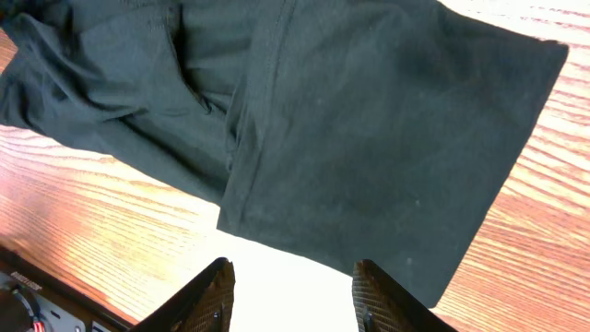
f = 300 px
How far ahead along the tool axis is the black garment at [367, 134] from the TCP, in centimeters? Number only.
13.7

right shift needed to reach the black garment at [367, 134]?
yes

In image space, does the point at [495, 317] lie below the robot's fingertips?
yes

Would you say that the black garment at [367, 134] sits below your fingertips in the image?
no

